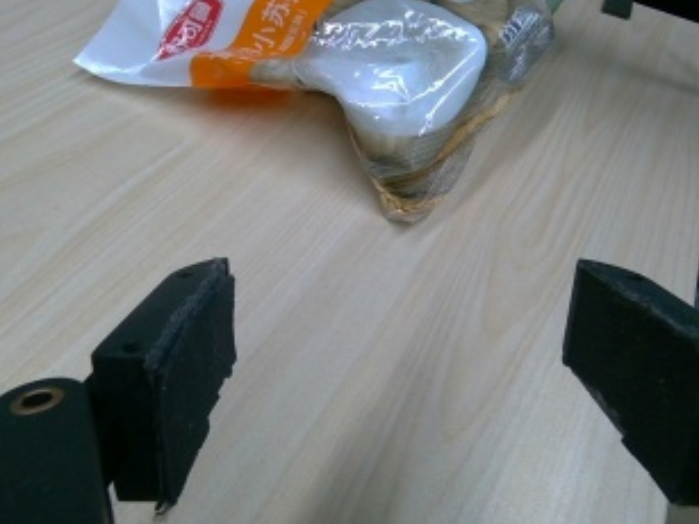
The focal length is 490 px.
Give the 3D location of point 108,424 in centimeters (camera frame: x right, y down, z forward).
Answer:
(-3.3, 2.2, 6.8)

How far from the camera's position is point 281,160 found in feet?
0.748

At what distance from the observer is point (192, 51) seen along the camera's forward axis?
0.788 feet

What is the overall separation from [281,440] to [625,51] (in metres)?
0.340

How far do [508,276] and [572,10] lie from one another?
27.2 centimetres

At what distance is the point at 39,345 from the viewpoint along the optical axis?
162 mm

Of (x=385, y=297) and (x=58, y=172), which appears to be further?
(x=58, y=172)

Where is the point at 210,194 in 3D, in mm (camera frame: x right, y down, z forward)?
(-59, -29, 210)

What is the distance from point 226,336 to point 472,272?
12.7 cm

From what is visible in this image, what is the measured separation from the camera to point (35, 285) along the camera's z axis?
6.91 inches

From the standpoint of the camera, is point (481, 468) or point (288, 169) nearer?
point (481, 468)

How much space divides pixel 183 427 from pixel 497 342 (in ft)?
0.433

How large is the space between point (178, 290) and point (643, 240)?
21.2cm

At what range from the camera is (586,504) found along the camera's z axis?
14.8cm

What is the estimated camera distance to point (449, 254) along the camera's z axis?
20.4cm

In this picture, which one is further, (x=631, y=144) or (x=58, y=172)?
(x=631, y=144)

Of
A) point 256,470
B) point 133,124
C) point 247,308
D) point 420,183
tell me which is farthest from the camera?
point 133,124

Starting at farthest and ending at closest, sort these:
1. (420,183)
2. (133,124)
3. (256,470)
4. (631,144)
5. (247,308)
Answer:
(631,144) → (133,124) → (420,183) → (247,308) → (256,470)

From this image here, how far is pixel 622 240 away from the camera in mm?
219

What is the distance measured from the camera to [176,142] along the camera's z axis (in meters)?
0.229

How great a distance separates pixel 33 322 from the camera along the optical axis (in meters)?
0.167

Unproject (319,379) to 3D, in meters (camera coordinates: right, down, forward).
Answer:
(-0.010, 0.039, 0.165)

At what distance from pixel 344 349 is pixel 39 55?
22.9 centimetres
